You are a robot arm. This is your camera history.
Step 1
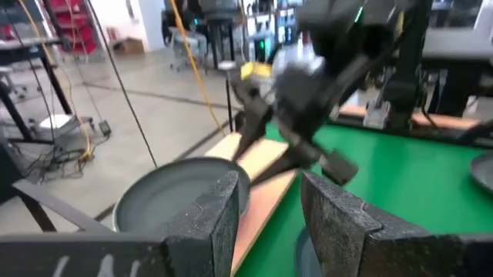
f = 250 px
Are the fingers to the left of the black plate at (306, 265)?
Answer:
Yep.
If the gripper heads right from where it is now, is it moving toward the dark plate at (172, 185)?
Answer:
Nope.
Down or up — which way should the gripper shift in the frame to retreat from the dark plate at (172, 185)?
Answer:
Up.
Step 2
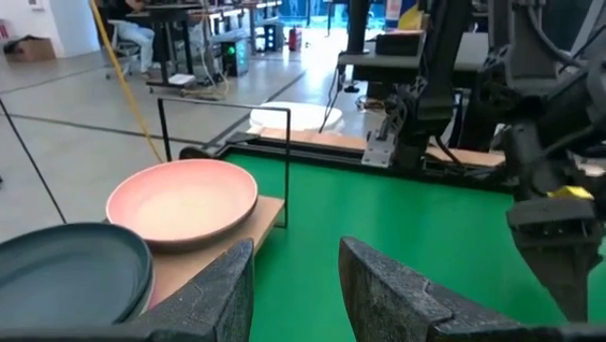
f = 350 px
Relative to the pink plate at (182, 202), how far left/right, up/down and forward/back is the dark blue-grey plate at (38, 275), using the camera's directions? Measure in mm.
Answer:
112 millimetres left, 71 millimetres down and 156 millimetres back.
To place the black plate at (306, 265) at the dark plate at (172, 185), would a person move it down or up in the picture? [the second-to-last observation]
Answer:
Up.
